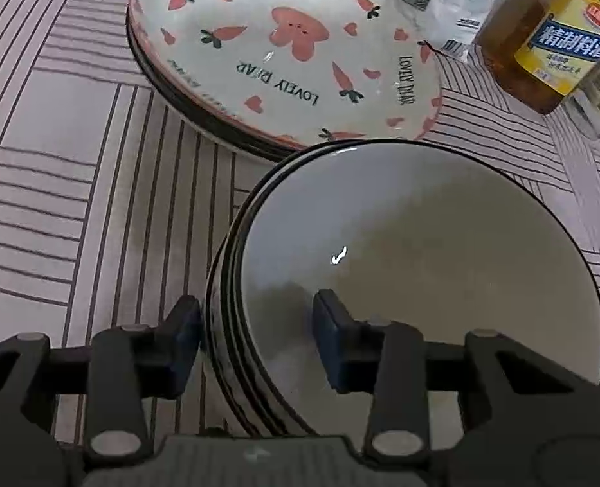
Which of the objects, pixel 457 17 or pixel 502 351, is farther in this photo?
pixel 457 17

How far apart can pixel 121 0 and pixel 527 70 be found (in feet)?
1.184

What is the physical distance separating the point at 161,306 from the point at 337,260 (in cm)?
8.6

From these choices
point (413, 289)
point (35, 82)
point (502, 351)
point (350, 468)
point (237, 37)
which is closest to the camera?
point (350, 468)

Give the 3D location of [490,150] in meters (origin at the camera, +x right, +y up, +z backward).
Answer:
(0.155, 0.071, -0.359)

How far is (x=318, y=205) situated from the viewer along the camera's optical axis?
162 millimetres

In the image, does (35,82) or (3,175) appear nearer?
(3,175)

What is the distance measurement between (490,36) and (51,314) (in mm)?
471

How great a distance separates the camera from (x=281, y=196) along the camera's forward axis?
15.2 centimetres

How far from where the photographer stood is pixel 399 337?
0.096m

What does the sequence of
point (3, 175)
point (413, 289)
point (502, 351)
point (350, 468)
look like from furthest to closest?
point (3, 175)
point (413, 289)
point (502, 351)
point (350, 468)

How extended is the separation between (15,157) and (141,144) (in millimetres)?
69

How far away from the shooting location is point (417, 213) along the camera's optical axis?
17.6cm

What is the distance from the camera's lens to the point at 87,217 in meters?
0.211

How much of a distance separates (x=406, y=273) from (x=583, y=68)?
35.4 centimetres

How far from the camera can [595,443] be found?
0.059 m

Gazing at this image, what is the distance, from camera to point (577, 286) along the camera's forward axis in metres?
0.146

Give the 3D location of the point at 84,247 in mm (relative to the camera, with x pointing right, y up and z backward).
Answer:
(-98, -3, -204)

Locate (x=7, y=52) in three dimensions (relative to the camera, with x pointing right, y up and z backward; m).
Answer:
(-0.176, 0.113, -0.234)

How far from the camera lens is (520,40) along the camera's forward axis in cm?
39.5

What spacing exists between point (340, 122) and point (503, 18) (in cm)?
29.2

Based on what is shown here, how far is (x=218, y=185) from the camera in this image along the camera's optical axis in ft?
0.812

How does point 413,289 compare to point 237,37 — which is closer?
point 413,289
